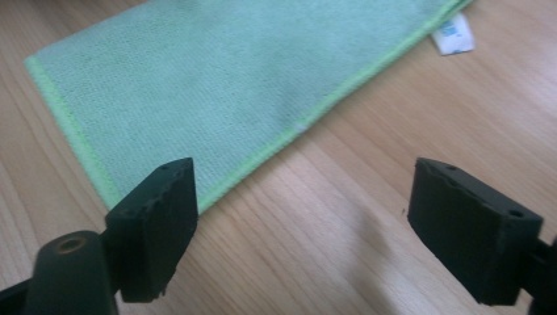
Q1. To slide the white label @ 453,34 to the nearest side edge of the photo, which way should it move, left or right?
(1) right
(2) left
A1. 1

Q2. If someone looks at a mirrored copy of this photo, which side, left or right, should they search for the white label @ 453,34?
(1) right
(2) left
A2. 2

